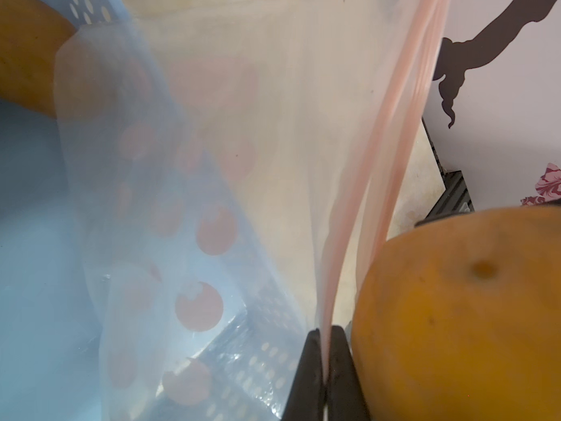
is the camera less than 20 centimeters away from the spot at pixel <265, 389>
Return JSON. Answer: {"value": false}
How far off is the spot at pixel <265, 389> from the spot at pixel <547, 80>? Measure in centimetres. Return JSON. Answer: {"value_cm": 58.7}
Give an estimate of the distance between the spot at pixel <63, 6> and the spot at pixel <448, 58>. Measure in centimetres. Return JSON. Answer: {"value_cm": 56.9}
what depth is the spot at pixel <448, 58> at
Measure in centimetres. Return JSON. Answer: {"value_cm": 47.3}
